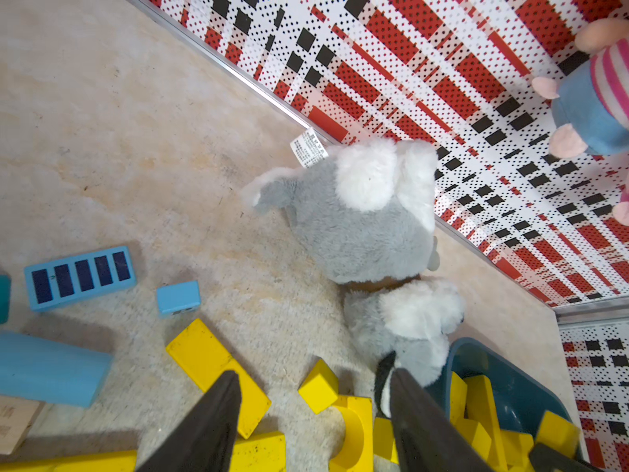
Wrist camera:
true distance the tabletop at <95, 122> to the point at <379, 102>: 34.4 centimetres
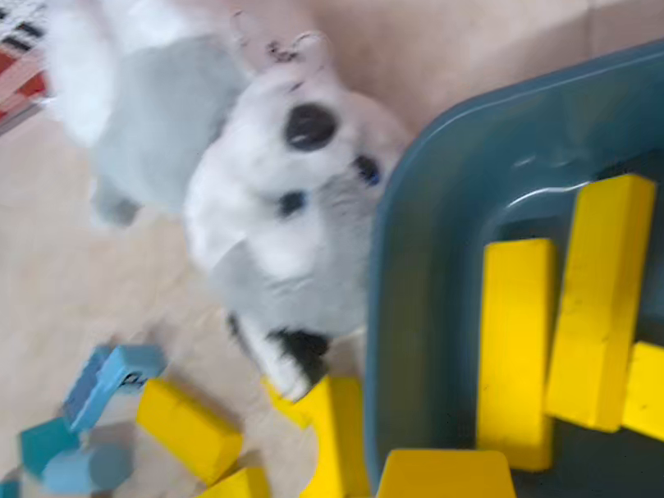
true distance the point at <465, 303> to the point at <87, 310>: 36.3 centimetres
